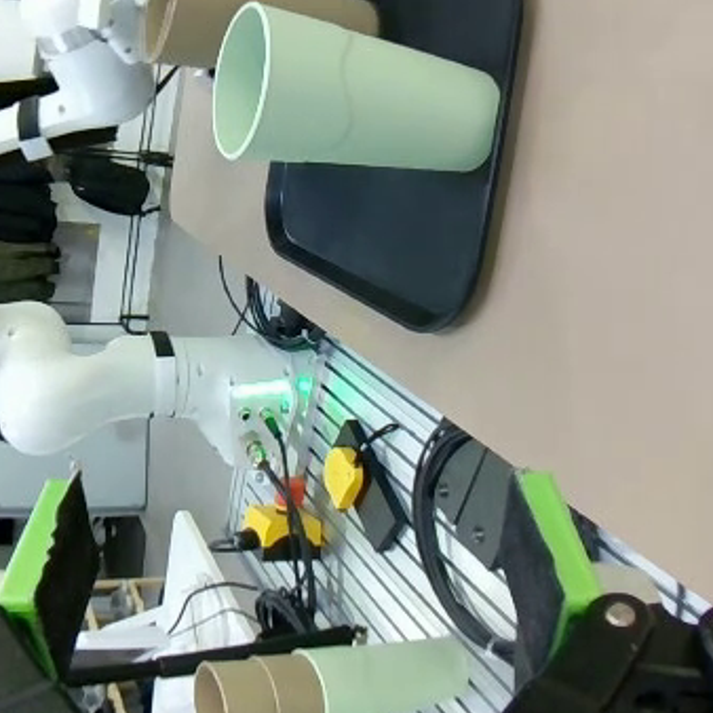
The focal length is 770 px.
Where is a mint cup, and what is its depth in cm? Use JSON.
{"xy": [309, 91], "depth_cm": 38.5}
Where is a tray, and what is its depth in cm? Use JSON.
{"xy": [389, 235], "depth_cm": 56.5}
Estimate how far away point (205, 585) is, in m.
1.081
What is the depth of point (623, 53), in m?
0.357
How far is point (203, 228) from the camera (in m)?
0.977
